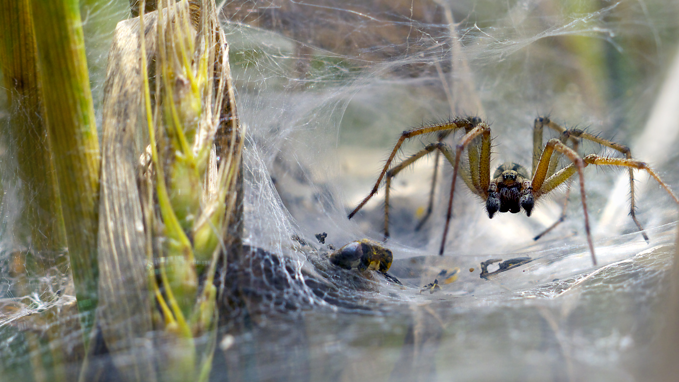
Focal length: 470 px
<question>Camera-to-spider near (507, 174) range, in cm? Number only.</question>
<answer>5.9</answer>
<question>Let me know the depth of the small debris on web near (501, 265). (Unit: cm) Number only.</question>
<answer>5.1</answer>
